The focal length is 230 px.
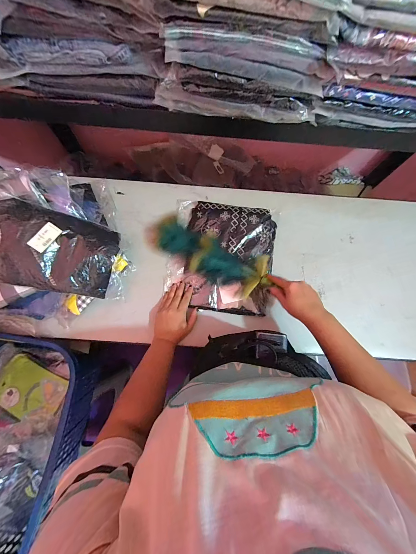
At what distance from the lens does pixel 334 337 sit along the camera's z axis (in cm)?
41.0

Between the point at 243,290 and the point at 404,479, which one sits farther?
the point at 243,290

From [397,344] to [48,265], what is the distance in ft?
2.698

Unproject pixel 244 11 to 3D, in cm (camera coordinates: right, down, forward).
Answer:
(5.1, -36.6, 31.8)

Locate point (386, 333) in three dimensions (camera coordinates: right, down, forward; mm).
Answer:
(447, 141, 576)

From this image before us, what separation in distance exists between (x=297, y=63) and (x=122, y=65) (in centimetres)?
29.7

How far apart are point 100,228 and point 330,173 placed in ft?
3.763

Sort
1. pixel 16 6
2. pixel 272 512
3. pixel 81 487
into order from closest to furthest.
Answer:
pixel 272 512, pixel 81 487, pixel 16 6

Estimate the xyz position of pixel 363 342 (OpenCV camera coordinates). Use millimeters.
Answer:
(387, 163, 575)

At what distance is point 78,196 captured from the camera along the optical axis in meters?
0.564

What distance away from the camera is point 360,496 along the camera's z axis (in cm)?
17.0

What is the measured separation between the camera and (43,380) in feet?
2.405

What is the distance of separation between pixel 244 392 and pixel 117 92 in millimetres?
576

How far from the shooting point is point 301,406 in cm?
24.2

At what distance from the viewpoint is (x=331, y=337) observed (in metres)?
0.411

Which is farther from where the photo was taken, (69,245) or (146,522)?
(69,245)

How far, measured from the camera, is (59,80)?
43.6 cm

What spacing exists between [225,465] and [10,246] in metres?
0.531

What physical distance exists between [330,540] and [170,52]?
585 millimetres

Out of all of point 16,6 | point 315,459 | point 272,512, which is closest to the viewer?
point 272,512

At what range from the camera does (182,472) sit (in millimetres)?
189

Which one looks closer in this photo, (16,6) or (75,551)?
(75,551)

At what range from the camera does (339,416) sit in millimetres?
227
